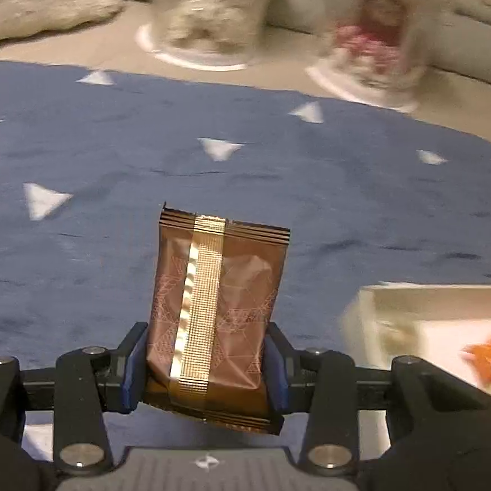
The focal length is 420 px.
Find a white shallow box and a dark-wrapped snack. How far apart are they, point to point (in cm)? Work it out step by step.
White shallow box: pixel (446, 318), depth ≈ 34.7 cm
Dark-wrapped snack: pixel (217, 267), depth ≈ 12.5 cm
Gap in the image plane ≈ 23.2 cm
Depth gap = 34.7 - 12.5 = 22.2 cm
Straight-line distance = √(gap in the image plane² + depth gap²) = √(23.2² + 22.2²) = 32.1 cm
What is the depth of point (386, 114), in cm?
53.6
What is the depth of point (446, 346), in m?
0.337
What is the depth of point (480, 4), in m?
0.685
